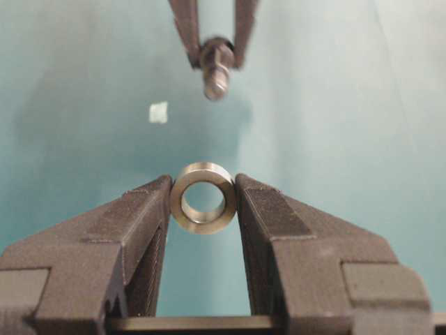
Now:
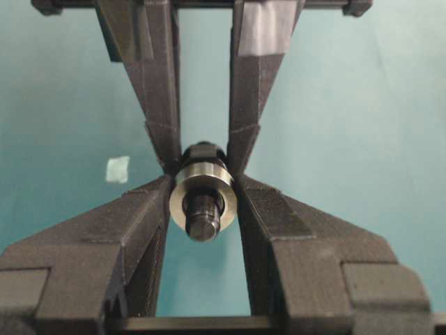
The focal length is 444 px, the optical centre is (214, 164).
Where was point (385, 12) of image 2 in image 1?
out of view
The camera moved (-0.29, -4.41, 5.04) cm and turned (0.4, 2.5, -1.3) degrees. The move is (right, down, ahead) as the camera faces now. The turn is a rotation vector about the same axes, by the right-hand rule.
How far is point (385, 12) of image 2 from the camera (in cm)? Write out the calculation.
Same point in image 1: out of view, so can't triangulate
Depth ≈ 35.8 cm
